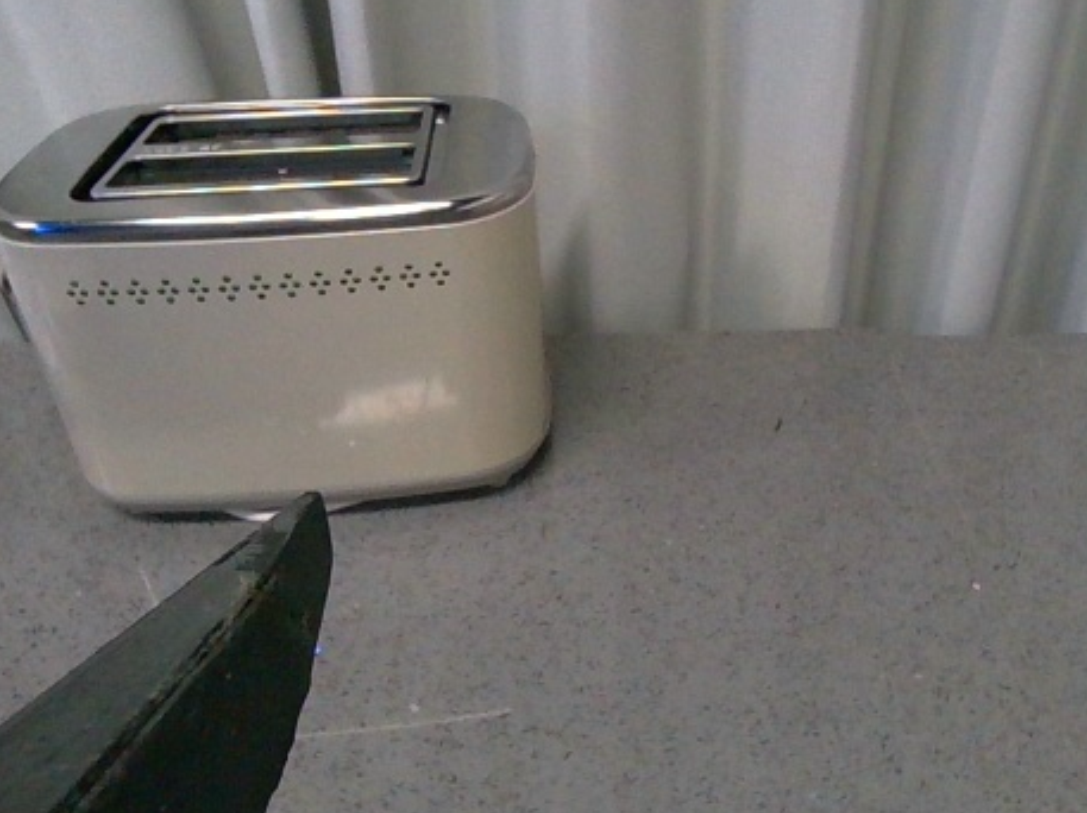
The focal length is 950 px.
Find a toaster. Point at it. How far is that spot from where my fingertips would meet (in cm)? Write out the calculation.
Where the fingertips would meet: pixel (696, 519), depth ≈ 10.0 cm
Toaster: pixel (274, 300), depth ≈ 43.0 cm
Ahead = object depth − fingertip depth = 43.0 − 10.0 = 33.0 cm
Right of the fingertips ≈ -16.6 cm
Down from the fingertips ≈ -2.5 cm
Straight-line distance = √(ahead² + right² + down²) = √(33.0² + (-16.6)² + (-2.5)²) = 37.0 cm
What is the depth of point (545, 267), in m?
0.69
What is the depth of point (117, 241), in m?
0.41
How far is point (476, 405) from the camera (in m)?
0.48
